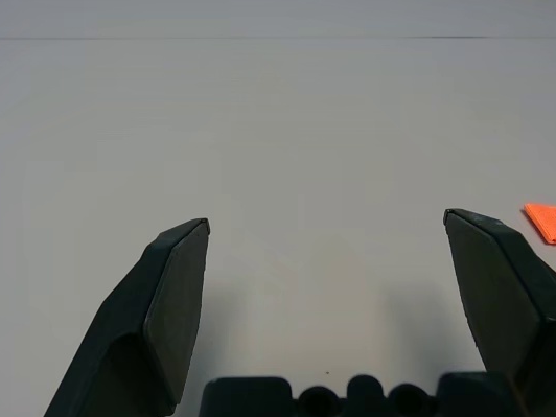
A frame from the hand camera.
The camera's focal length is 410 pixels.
From where the camera sits, does the surface at column 151, row 416 lie nearer than the surface at column 500, row 416?

no

What's the camera's distance to the surface at column 148, row 404?

The camera is 3.4 in from the surface at column 148, row 404.

Estimate the camera's range to the surface at column 154, row 262.

Depth: 3.7 in.

what is distance of the surface at column 545, row 376 to the camera

Depth: 3.0 in.

Depth reading at the surface at column 499, row 332?

Around 3.5 in.

From where this photo was taken, how far away is the surface at column 513, row 371?

It's 3.2 in away.

The surface at column 151, row 416 and the surface at column 500, row 416: distance?

The distance is about 2.6 in.

If you stretched a string from the surface at column 154, row 262 straight to the surface at column 545, row 376, how long would it be?

3.3 in

